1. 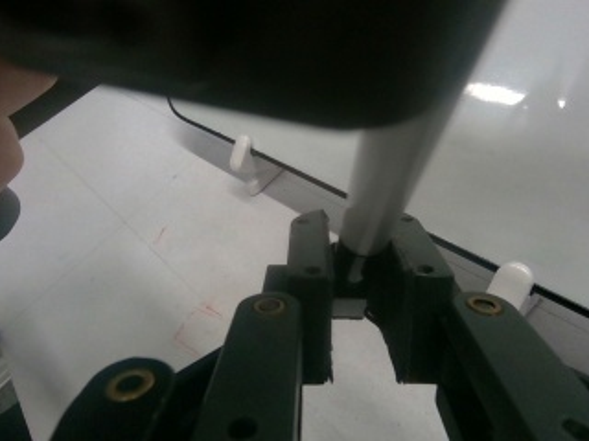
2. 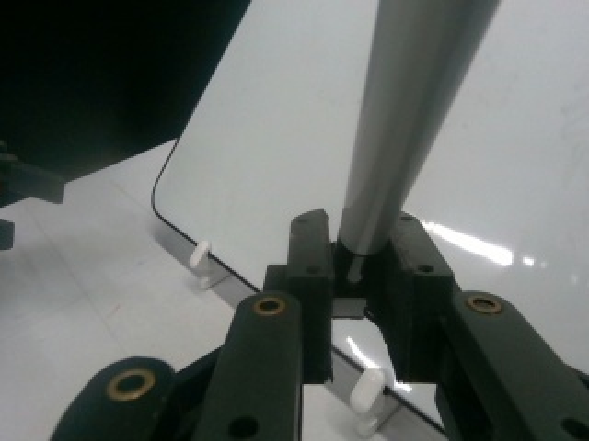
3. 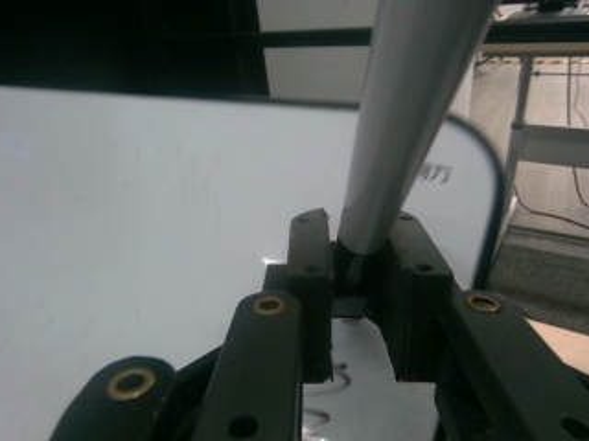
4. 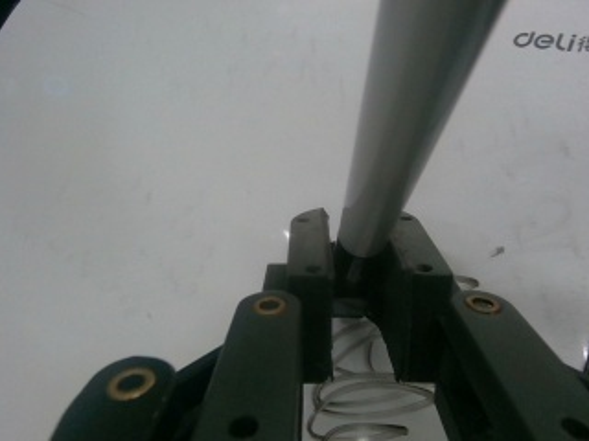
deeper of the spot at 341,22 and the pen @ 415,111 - The spot at 341,22
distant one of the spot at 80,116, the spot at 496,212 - The spot at 80,116
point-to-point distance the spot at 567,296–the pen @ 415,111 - 76 millimetres
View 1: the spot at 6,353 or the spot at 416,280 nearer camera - The spot at 416,280
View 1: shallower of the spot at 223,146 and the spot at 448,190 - The spot at 448,190
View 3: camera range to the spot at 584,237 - 1430 millimetres
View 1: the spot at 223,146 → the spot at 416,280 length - 265 millimetres
